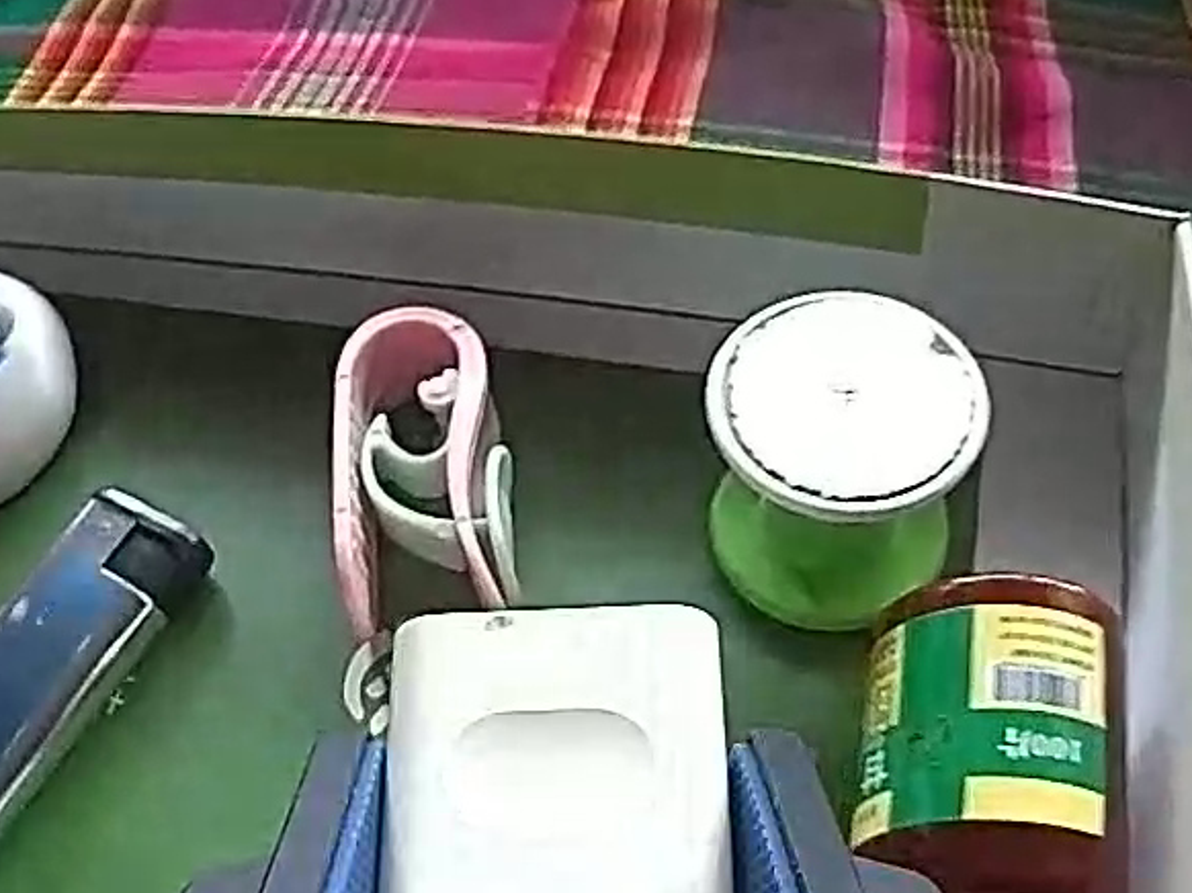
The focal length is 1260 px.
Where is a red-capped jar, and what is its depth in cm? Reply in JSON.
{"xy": [986, 758], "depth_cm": 12.1}
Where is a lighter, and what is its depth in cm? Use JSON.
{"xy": [13, 715], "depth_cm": 15.6}
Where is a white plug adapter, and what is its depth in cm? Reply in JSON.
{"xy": [558, 805], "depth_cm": 11.0}
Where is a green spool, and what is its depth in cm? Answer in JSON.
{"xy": [840, 459], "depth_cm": 14.3}
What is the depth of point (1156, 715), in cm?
13.8
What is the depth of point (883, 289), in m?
0.18
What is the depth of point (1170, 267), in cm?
16.0
